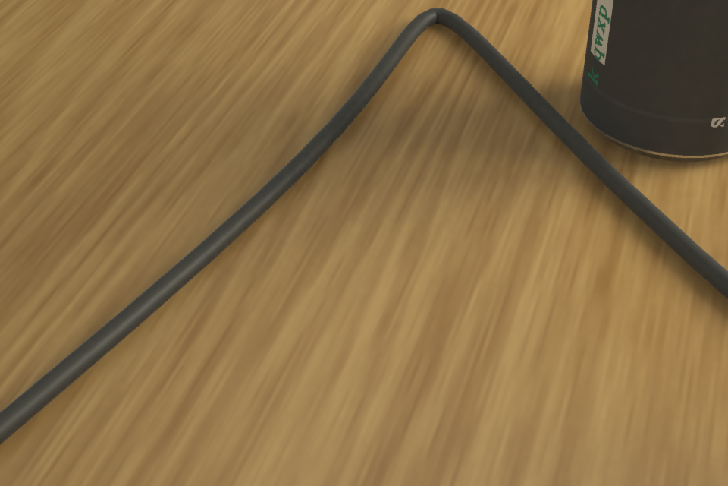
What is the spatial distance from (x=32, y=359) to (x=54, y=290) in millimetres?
31

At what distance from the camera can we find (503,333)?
366 mm

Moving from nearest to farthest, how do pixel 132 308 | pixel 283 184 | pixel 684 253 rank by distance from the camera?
pixel 132 308 → pixel 684 253 → pixel 283 184

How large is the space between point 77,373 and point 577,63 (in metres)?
0.247

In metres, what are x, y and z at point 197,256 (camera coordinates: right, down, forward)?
(-0.050, 0.004, 0.384)

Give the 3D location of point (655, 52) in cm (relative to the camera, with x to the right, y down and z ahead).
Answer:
(9.5, -6.2, 41.8)

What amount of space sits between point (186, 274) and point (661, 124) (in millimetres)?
169

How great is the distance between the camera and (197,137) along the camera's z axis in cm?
45.1

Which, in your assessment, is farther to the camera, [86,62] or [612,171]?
[86,62]

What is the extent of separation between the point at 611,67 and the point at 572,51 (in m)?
0.076

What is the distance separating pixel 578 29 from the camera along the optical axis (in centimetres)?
52.4

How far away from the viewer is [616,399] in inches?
13.56

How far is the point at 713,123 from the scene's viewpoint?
42.9 centimetres

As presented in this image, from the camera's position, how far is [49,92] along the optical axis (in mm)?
476

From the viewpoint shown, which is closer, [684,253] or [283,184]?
[684,253]

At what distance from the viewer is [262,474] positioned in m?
0.321

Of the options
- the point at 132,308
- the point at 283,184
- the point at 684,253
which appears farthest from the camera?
the point at 283,184

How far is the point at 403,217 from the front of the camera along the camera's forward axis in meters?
0.413

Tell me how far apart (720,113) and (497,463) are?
166mm

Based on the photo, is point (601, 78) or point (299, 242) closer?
point (299, 242)

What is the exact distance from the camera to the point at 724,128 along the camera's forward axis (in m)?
0.432

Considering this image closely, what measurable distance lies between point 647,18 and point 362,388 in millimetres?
160

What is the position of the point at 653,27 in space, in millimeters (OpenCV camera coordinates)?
(94, -70, 414)
